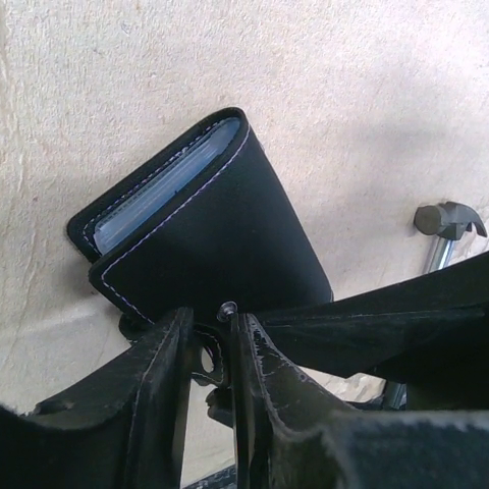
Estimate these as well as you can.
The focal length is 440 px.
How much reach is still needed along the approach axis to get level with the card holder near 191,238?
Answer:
Roughly 0.020 m ahead of the tips.
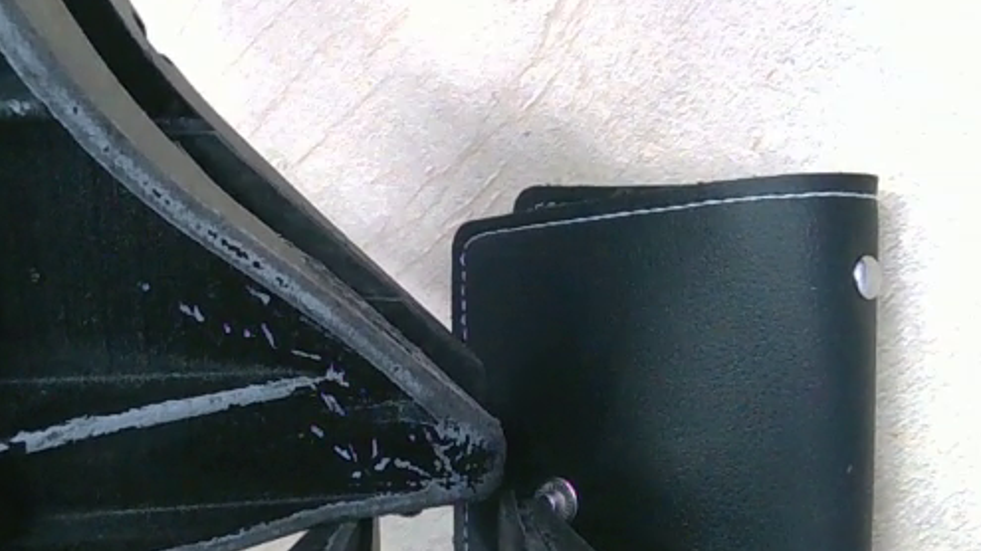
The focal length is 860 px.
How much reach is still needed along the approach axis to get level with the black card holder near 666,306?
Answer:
Roughly 0.016 m ahead of the tips.
